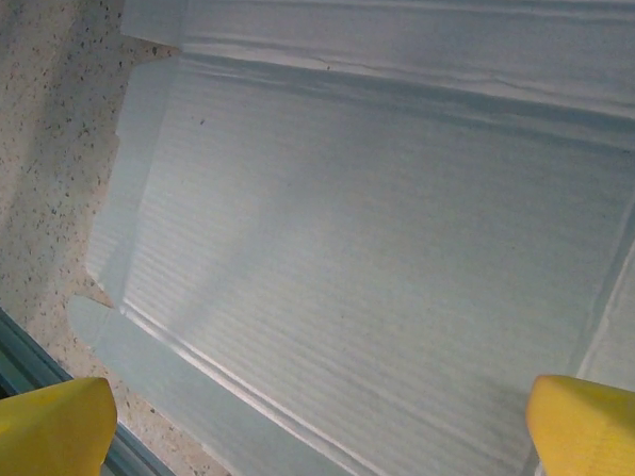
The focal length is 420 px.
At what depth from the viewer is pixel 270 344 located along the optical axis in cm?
16.9

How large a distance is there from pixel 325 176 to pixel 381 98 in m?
0.034

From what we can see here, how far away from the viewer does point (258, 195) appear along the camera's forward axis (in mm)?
172

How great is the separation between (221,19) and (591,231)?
0.166 m

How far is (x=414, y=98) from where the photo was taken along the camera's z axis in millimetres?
138

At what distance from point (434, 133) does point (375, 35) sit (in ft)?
0.138

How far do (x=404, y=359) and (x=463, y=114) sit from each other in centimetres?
8.1

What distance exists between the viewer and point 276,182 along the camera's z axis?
0.167 metres

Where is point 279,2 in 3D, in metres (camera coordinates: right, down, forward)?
(-0.015, -0.094, 0.167)

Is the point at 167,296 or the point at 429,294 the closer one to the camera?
the point at 429,294

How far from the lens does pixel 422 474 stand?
0.136 metres

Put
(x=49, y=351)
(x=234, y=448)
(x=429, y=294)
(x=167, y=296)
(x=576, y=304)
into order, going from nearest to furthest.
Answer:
(x=576, y=304) < (x=429, y=294) < (x=234, y=448) < (x=167, y=296) < (x=49, y=351)

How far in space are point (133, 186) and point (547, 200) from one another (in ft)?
0.617

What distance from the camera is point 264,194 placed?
17.0cm

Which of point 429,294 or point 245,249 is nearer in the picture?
point 429,294

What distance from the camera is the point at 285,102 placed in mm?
165

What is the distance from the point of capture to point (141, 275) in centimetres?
21.2

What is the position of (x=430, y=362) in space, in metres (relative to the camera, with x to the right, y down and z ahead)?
(0.037, 0.040, 0.135)

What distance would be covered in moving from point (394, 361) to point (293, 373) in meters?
0.043

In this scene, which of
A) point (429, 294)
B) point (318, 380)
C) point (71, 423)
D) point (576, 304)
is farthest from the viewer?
point (318, 380)

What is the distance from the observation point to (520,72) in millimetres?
122

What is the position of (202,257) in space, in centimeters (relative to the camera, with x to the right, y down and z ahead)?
(-5.2, 0.9, 18.8)

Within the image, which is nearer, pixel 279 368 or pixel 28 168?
pixel 279 368
